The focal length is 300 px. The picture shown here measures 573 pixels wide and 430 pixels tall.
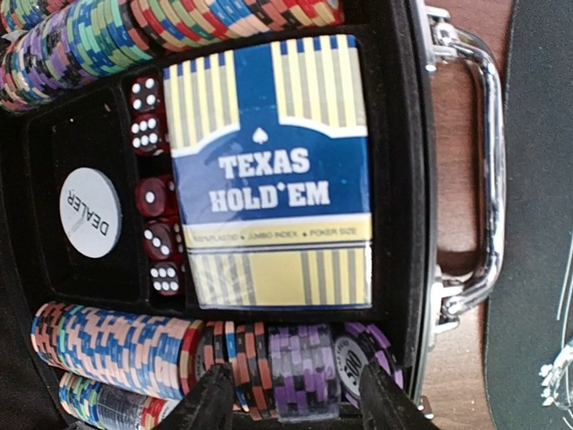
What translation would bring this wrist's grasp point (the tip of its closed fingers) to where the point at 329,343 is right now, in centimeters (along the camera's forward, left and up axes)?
(0.3, -1.1, 1.2)

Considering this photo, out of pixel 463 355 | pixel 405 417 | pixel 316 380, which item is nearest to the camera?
pixel 405 417

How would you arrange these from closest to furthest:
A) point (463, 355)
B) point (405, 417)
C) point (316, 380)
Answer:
point (405, 417), point (316, 380), point (463, 355)

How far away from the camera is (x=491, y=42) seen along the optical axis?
0.094 m

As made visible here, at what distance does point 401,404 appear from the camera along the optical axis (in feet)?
0.210

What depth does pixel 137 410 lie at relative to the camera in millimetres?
115

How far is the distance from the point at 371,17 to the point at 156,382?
0.499ft

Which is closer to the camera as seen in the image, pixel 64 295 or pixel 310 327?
pixel 310 327

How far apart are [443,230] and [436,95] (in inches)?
2.17

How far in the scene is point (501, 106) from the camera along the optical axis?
3.76 inches

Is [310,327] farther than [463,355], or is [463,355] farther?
[463,355]

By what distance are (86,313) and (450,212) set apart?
0.564 ft

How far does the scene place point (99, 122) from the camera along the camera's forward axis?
122 millimetres

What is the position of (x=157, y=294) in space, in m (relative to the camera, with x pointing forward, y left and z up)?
(0.121, 0.061, -0.031)

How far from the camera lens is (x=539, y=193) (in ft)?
0.330

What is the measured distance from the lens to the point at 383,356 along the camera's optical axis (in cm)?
9.4

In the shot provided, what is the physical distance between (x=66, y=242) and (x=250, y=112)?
0.136m

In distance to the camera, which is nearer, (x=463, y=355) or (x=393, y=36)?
(x=393, y=36)

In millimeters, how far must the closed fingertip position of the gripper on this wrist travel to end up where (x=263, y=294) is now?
32

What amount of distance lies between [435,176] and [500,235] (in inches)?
2.06

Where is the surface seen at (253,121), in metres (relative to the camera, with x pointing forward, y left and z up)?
(0.089, 0.013, 0.032)

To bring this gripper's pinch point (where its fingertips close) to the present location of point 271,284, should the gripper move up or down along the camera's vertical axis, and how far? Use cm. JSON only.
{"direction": "up", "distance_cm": 3.1}

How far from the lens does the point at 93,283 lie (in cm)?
13.8

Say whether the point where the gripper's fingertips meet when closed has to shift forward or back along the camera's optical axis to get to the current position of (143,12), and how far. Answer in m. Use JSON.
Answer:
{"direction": "back", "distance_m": 0.020}

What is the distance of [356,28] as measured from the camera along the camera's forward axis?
8.3cm

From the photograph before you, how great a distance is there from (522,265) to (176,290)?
151 mm

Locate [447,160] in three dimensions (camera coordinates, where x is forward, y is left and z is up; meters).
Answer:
(0.109, -0.061, 0.025)
